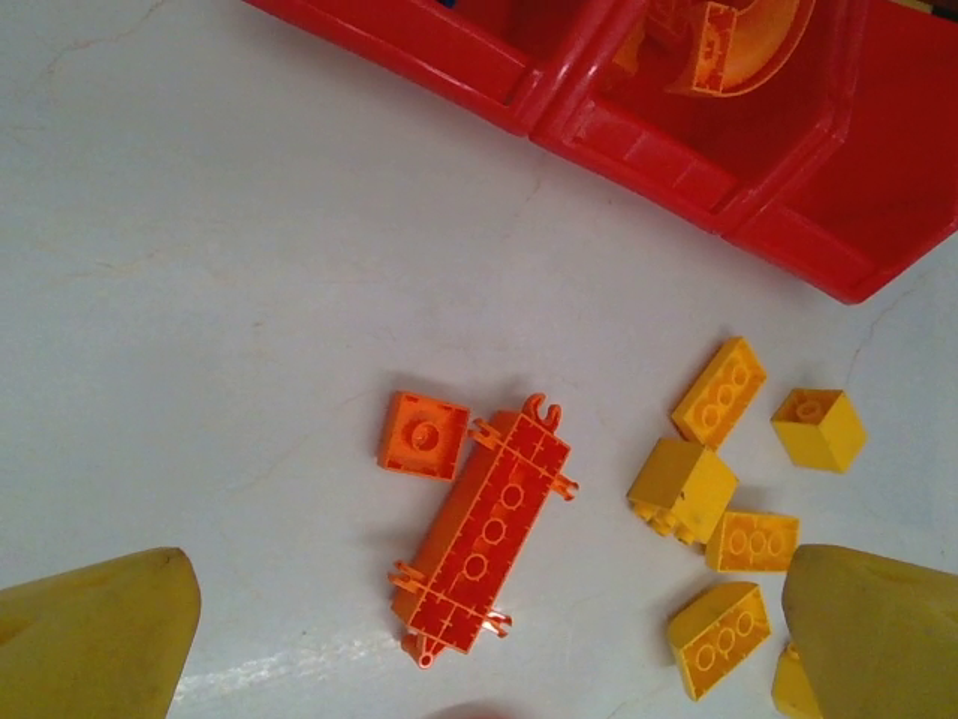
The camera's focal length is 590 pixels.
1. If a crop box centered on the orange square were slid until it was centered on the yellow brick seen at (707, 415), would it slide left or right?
right
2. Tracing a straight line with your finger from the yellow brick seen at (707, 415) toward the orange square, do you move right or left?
left
